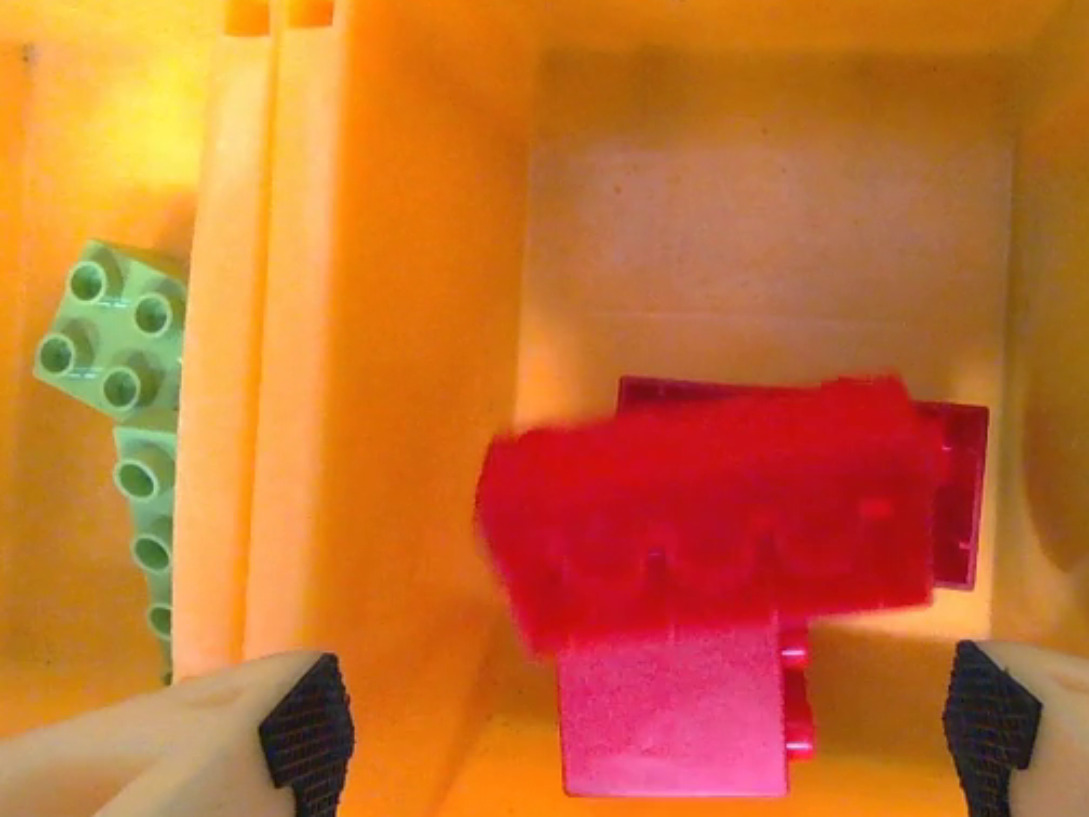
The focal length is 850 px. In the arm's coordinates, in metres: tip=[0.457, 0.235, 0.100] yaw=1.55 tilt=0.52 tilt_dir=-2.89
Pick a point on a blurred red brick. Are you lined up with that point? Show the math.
Blurred red brick: at (709, 528)
Going straight down, the gripper lands at: (676, 623)
Gap right in the picture ≈ 0.006 m
Gap up in the picture ≈ 0.013 m
Picture right, in the arm's axes = (cos(yaw), sin(yaw)) = (cos(1.55), sin(1.55)) = (0.021, 1.000)
Picture up, in the arm's axes = (-sin(yaw), cos(yaw)) = (-1.000, 0.021)
Move = gap right × picture right + gap up × picture up = 0.006 × (0.021, 1.000) + 0.013 × (-1.000, 0.021) = (-0.013, 0.006) m
Goal = tip + move = (0.457, 0.235) + (-0.013, 0.006) = (0.444, 0.241) m
Length of the move = √((-0.013)² + 0.006²) = 0.014 m
Lined up (within 0.02 m)? 0.014 < 0.02, so yes
